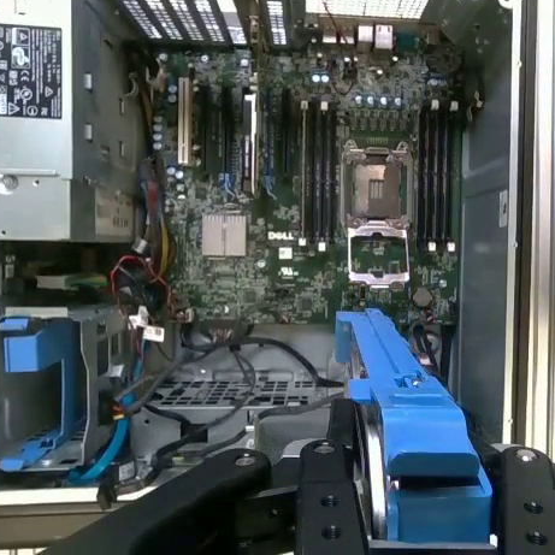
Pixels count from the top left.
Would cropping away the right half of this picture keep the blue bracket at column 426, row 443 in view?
No
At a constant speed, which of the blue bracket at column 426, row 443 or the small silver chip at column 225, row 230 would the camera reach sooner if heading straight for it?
The blue bracket
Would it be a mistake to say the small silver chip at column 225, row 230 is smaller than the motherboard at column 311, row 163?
No
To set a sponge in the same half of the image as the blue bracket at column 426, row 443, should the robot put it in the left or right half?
Right
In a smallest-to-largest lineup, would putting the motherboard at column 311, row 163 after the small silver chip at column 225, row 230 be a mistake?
No
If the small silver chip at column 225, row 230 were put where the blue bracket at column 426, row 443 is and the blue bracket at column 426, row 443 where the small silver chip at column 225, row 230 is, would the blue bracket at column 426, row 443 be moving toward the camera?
No
